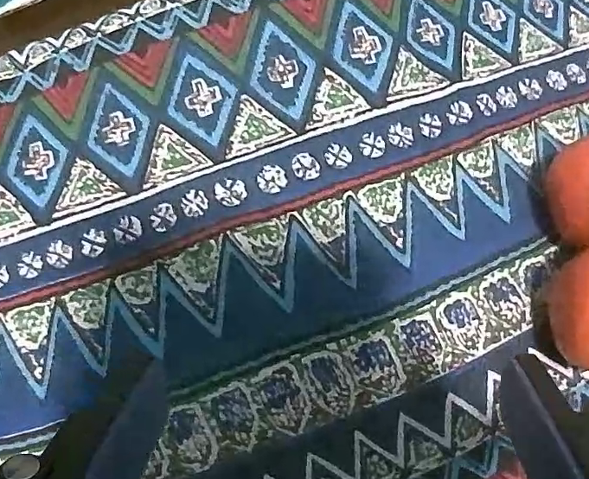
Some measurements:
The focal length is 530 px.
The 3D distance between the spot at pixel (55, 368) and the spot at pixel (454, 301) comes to fifteen centimetres.
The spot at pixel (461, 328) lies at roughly nineteen centimetres from the camera.
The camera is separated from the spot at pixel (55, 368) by seventeen centimetres.
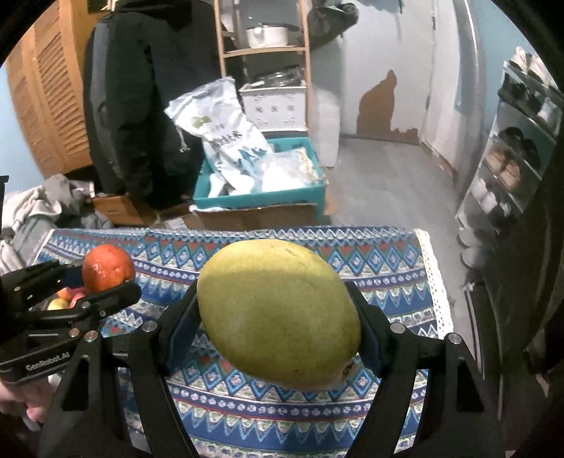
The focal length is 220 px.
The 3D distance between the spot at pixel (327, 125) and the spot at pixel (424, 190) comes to sixty-seven centimetres.
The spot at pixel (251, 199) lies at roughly fifty-four centimetres from the camera.
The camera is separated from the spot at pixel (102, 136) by fifty-one centimetres.
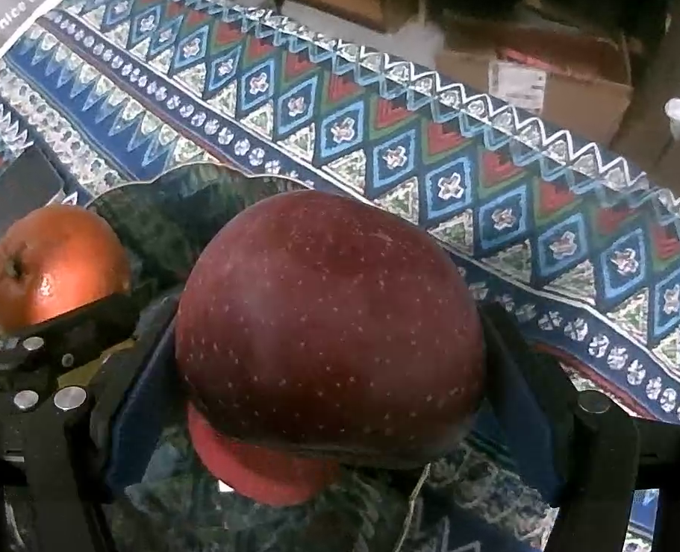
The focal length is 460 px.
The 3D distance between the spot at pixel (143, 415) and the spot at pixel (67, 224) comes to ten centimetres.
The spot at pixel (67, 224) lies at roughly fifteen centimetres from the camera.
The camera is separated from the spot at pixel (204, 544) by twenty-one centimetres.
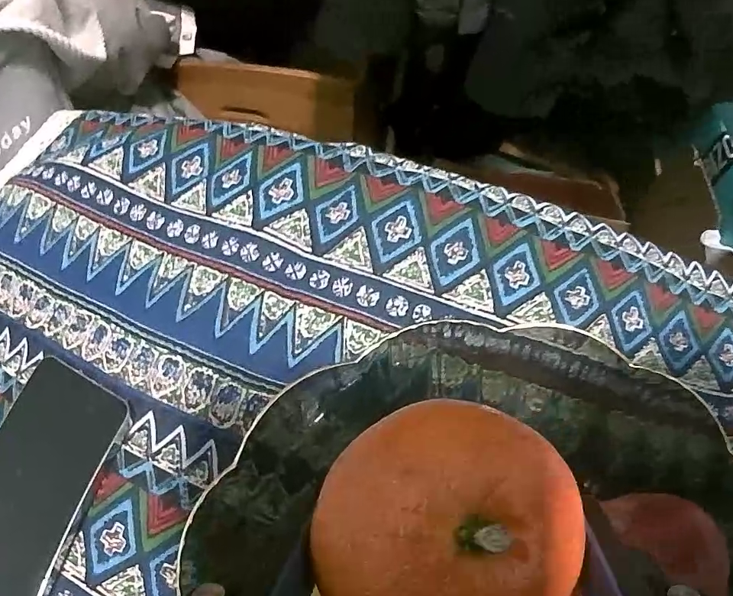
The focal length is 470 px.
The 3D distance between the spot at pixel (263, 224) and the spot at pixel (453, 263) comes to eleven centimetres.
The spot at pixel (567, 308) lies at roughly twenty-four centimetres from the camera.
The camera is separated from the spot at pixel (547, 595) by seven centimetres.
